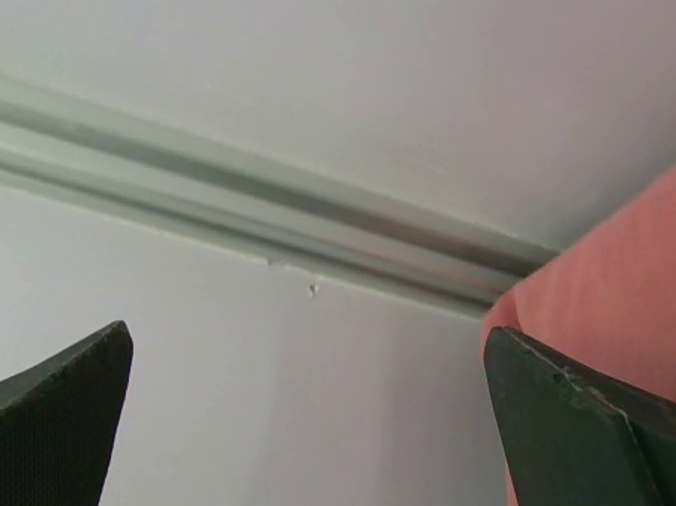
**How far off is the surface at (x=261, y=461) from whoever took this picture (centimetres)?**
22.0

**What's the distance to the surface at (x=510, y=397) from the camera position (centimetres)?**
13.3

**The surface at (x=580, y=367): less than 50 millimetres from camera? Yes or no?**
no

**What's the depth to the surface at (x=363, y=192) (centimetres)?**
24.2

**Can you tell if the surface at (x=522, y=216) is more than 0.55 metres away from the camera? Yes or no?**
no

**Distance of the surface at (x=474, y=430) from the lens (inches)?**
10.0

